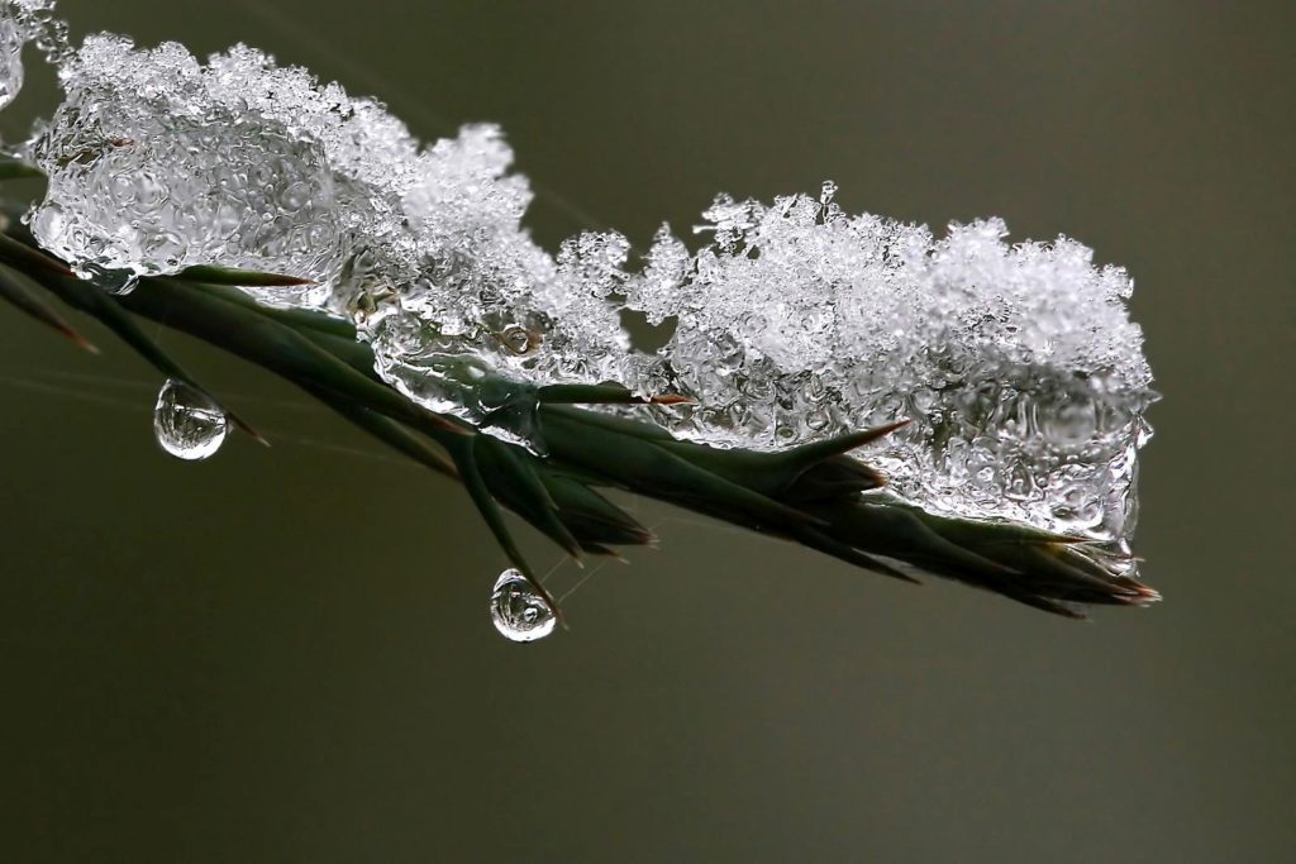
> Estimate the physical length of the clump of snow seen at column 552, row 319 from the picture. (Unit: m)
0.038m
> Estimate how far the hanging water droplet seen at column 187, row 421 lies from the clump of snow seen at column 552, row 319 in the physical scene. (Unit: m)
0.020m
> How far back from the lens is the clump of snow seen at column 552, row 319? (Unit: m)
0.052m
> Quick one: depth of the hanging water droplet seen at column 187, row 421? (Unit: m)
0.064m
